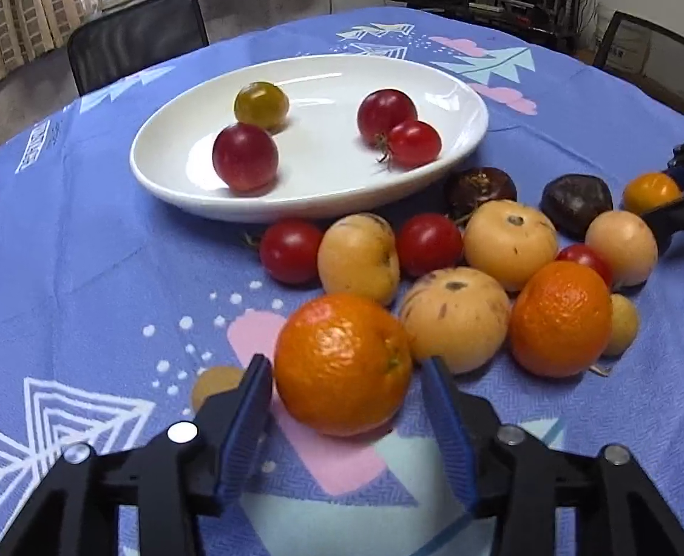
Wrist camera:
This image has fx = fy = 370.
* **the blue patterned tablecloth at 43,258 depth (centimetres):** 19.7
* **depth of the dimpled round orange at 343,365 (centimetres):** 10.4
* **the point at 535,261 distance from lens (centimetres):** 14.2
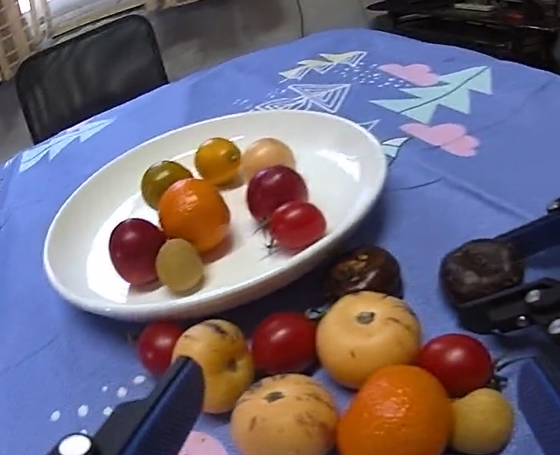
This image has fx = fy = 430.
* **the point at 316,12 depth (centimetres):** 149.8
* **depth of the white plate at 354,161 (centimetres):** 31.6
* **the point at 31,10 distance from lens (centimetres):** 102.7
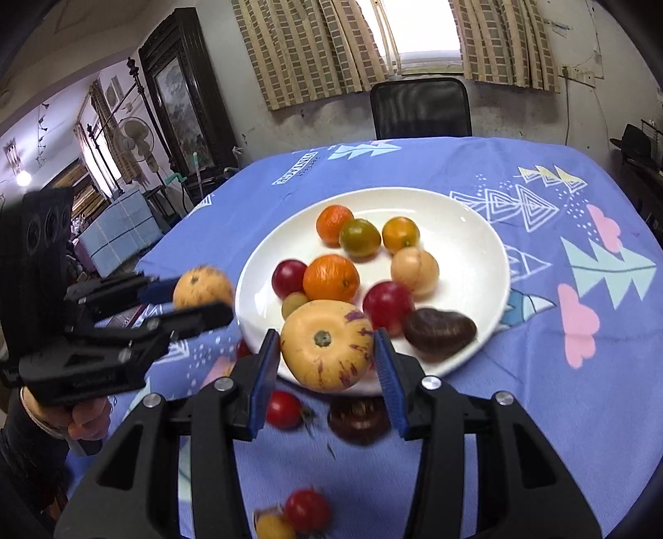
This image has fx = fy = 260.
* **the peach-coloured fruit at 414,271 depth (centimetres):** 18.9
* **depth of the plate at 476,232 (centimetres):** 22.0
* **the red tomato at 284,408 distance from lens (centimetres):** 15.3
